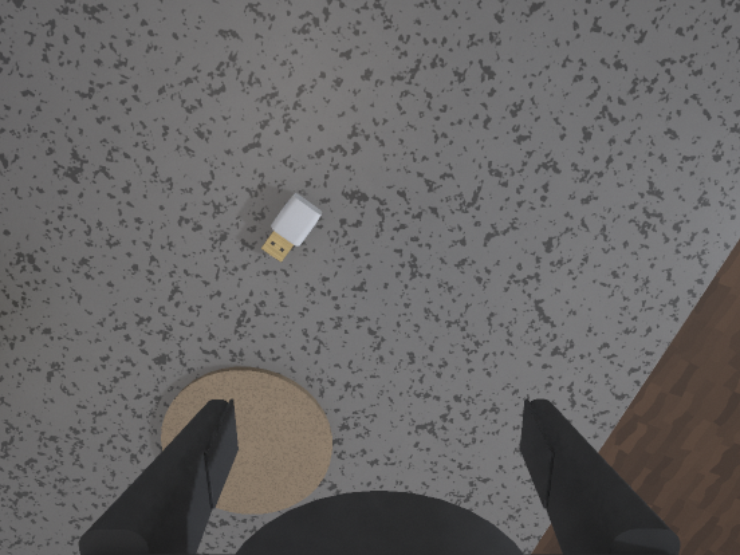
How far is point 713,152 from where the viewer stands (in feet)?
0.815

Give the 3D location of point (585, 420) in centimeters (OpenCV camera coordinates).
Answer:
(12.2, 8.1, 29.6)

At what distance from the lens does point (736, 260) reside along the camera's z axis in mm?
1114

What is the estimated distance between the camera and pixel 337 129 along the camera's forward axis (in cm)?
24.6

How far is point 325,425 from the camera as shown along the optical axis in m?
0.293

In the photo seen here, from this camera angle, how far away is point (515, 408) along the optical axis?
0.294 meters

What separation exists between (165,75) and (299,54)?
2.43 inches

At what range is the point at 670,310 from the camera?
274 mm

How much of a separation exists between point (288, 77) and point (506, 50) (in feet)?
0.323

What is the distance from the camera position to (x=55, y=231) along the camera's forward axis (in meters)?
0.263

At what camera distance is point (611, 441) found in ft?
4.137

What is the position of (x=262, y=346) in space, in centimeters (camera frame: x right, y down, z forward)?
(-5.8, 3.7, 28.3)

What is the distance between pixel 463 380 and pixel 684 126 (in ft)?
0.542

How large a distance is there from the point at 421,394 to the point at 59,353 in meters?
0.196
